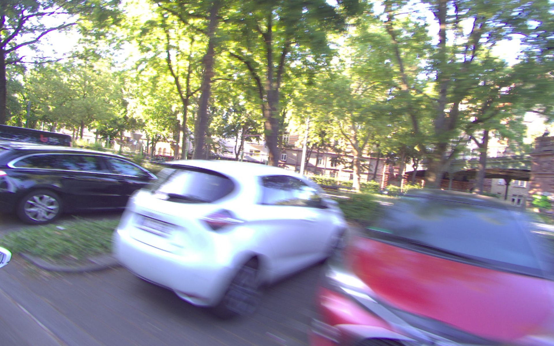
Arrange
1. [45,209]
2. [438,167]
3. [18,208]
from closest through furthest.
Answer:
[18,208] < [45,209] < [438,167]

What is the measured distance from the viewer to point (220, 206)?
2761 millimetres

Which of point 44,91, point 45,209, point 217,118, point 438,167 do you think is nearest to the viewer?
point 45,209

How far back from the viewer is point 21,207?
516 centimetres

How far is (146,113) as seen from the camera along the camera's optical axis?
1465 inches

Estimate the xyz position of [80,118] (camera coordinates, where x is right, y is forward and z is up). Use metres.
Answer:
(-18.16, 26.16, 5.52)

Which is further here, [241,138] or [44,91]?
[241,138]

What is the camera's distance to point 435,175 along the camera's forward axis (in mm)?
13368

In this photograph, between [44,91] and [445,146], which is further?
[44,91]

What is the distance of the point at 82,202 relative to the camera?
594 cm

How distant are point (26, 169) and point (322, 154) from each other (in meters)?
53.3

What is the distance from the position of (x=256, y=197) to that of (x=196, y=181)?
66 cm

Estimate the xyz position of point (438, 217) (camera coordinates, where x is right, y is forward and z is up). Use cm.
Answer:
(150, 268, -33)

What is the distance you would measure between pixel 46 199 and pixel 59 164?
70 cm

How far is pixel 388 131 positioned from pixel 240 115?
976 inches

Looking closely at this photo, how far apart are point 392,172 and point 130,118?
47.6 metres

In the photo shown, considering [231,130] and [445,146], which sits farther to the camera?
[231,130]

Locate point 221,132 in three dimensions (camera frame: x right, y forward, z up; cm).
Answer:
(-1029, 5188, 853)

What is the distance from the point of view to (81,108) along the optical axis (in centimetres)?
2568

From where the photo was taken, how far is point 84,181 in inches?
233

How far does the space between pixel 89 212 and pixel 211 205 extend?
4990 mm

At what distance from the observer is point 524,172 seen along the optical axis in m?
31.7

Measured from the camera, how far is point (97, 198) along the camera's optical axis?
20.7 ft
